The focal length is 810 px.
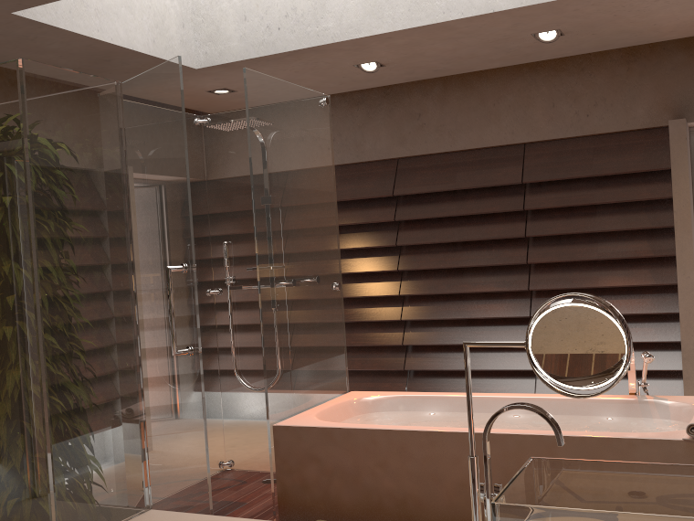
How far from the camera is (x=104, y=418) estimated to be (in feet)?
6.96

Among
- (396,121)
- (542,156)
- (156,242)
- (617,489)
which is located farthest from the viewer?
(396,121)

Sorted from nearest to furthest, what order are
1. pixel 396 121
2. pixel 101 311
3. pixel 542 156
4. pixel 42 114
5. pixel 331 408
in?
pixel 42 114 → pixel 101 311 → pixel 331 408 → pixel 542 156 → pixel 396 121

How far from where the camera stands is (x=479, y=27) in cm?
454

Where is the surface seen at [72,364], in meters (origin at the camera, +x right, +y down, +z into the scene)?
(-0.69, 0.26, 2.03)

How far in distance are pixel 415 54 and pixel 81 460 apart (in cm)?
367

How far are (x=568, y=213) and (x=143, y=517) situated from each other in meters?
4.17

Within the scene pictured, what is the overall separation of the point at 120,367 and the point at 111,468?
0.87ft

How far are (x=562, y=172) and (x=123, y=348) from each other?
13.4 feet

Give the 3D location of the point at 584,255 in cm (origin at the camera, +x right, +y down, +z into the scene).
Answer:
(163, -3, 556)

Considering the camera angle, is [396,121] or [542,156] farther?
[396,121]

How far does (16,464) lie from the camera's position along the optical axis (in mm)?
2003

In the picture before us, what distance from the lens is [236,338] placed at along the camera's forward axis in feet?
16.3

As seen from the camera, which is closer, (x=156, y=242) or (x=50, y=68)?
(x=50, y=68)

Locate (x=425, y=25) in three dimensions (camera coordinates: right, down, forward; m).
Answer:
(0.43, -1.28, 4.41)

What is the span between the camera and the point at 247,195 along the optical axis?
490cm

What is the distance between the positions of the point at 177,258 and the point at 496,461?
65.1 inches

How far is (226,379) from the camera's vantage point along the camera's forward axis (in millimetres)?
5008

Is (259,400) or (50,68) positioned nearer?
(50,68)

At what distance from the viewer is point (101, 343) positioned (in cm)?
213

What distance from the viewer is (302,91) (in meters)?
4.35

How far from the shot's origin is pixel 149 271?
3.88 meters

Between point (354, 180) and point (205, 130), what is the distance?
1.64 metres
